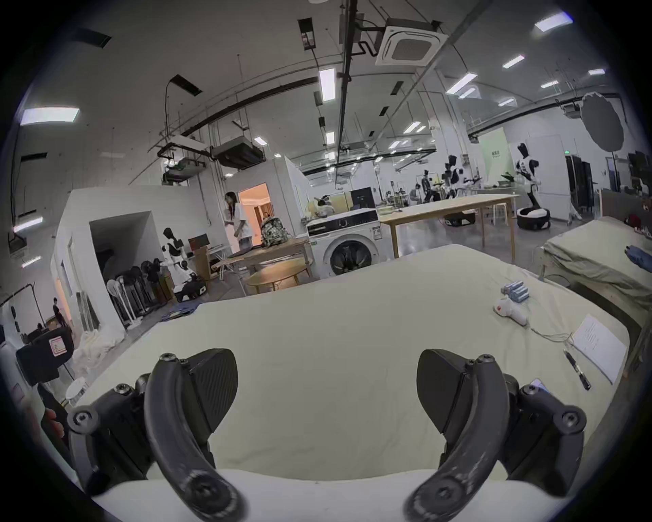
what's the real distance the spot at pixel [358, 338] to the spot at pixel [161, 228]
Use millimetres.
Around 5697 mm, point to point.
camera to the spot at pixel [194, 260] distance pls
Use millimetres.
About 4701 mm.
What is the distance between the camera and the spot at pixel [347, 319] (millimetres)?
Estimated at 659 mm.
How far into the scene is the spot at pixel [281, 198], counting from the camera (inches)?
About 245.8 in from the camera.
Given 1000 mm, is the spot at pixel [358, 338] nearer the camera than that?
yes
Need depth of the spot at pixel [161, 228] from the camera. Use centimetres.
388.8 cm or so.
